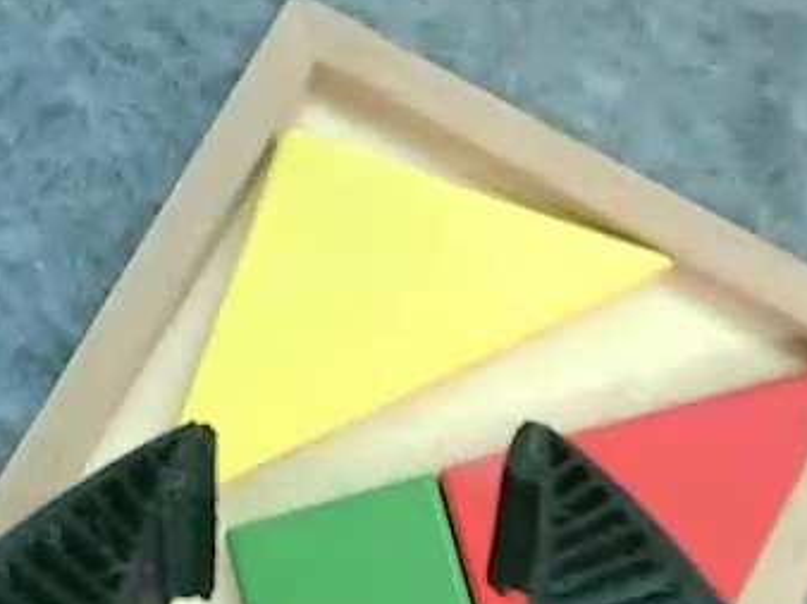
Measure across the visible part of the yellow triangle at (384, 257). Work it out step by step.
Real span: about 4.7 cm
Edges: (324, 132), (442, 377)
Apparent span = sqrt((442 - 324)^2 + (377 - 132)^2) = 272 px
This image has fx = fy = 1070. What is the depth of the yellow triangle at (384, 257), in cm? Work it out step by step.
Distance from the camera = focal length * real span / apparent span = 1070 * 4.7 / 272 = 18.5 cm
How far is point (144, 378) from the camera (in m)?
0.189
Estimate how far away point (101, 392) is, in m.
0.186
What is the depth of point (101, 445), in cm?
18.7
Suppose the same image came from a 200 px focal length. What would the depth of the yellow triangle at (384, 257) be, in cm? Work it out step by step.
Distance from the camera = focal length * real span / apparent span = 200 * 4.7 / 272 = 3.5 cm
